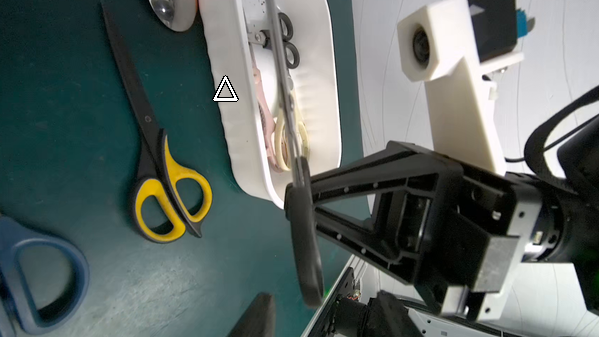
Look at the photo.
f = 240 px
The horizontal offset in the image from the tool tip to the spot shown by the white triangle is 9.5 cm to the left.
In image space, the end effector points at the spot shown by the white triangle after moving up.
